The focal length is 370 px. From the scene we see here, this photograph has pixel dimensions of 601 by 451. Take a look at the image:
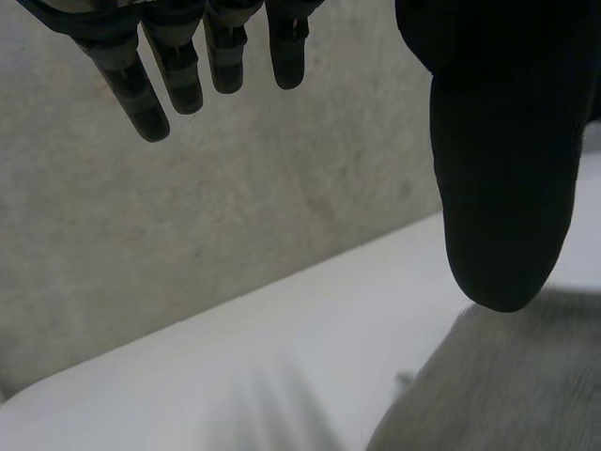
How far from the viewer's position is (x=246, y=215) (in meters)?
0.613

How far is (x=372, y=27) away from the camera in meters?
0.668

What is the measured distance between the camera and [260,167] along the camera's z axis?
2.041 ft

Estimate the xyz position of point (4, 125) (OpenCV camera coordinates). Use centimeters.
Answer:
(-45.8, -15.9, 56.4)

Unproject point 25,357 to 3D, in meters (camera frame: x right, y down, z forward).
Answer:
(-0.419, 0.196, 0.556)

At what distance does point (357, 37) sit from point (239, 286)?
19.23 inches

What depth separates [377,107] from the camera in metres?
0.659

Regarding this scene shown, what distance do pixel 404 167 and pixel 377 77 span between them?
0.170m

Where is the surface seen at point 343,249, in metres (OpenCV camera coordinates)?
(0.071, 0.036, 0.631)

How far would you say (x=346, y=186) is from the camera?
64.1cm

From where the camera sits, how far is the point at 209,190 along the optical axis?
23.91 inches

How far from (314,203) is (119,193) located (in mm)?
315

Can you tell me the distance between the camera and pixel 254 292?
1.993 feet

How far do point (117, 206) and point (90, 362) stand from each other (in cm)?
24.7

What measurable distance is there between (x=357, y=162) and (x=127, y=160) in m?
0.382

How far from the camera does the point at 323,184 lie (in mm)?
635

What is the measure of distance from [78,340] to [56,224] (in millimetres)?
184

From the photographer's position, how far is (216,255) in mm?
602
